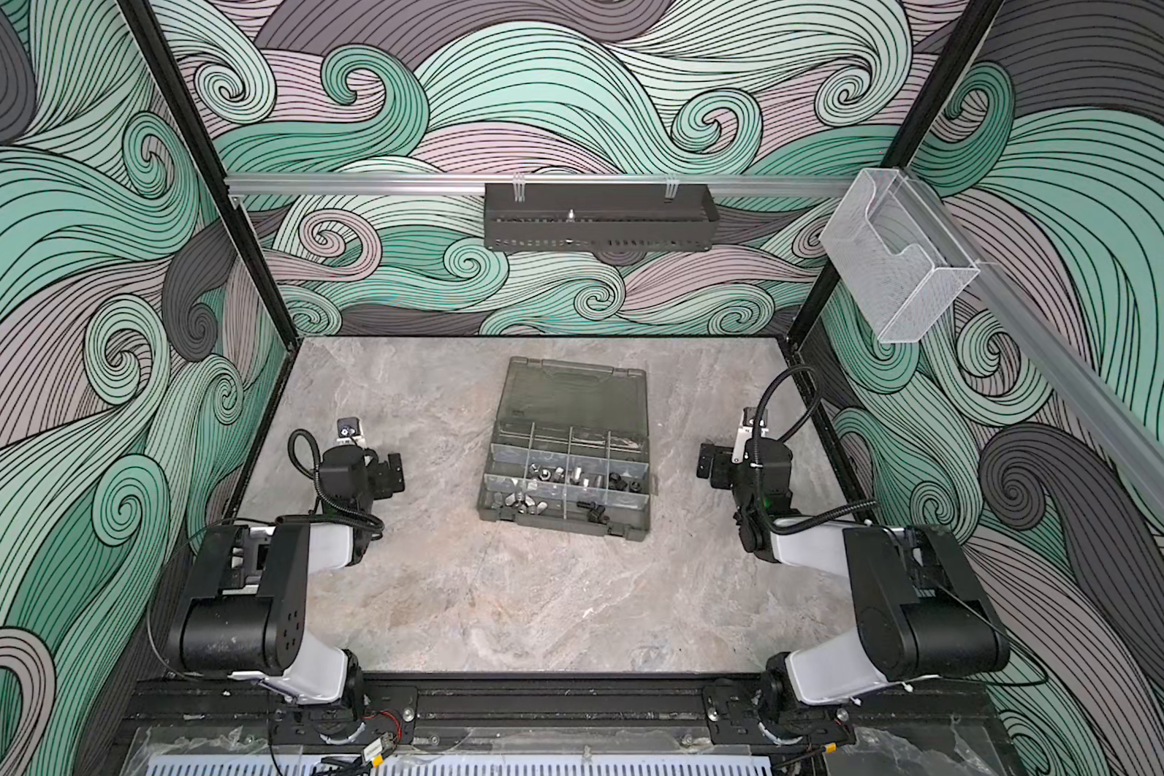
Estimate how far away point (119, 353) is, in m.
0.751
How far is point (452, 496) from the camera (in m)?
0.979
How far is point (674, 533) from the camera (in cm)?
93.2
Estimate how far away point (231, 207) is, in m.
0.988
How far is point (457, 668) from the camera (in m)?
0.794
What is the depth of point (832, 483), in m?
0.995
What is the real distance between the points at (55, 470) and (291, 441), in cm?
27.2
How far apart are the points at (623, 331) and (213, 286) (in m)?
0.860
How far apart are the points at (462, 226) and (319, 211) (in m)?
0.276
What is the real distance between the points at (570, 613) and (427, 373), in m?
0.582
